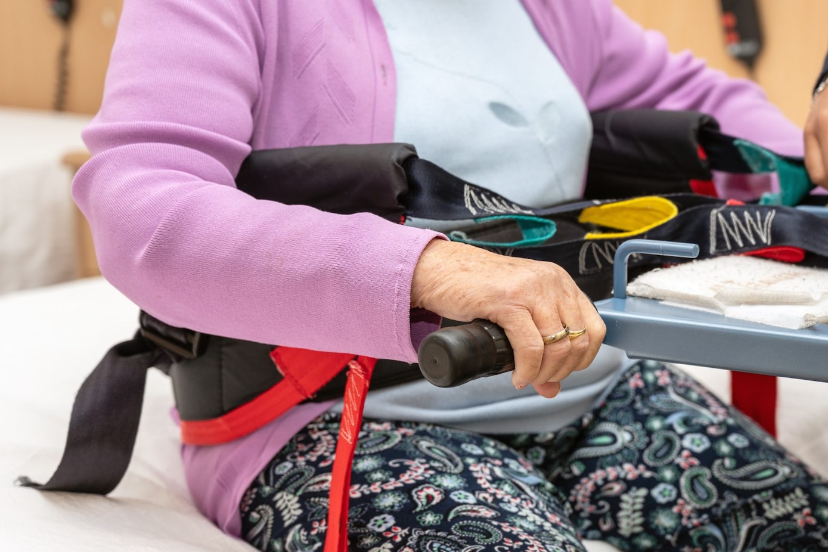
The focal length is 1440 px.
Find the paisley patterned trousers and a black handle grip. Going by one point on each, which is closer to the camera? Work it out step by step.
Paisley patterned trousers: pixel (622, 489), depth ≈ 120.5 cm
Black handle grip: pixel (464, 353), depth ≈ 84.0 cm
Depths: 84.0 < 120.5
Closer: black handle grip
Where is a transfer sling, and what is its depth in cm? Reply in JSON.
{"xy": [502, 228], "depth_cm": 112.5}
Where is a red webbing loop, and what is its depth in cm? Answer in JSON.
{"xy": [343, 475], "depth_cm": 101.0}
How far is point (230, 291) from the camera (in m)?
0.966
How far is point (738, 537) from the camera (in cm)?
118.2
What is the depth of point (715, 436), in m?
1.237
